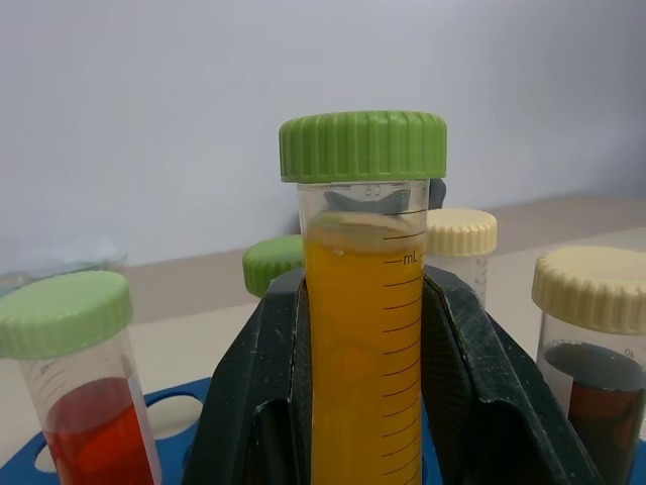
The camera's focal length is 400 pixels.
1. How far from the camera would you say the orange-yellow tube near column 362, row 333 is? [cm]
The camera is 8.1 centimeters from the orange-yellow tube near column 362, row 333.
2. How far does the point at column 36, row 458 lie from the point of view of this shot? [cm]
That's 15.8 centimeters.
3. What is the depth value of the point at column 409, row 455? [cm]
Roughly 9.3 centimeters.
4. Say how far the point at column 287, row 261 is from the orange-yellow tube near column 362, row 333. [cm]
I'd say 4.6 centimeters.
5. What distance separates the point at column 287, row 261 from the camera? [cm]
Around 12.1 centimeters.
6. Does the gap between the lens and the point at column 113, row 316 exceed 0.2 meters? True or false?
False
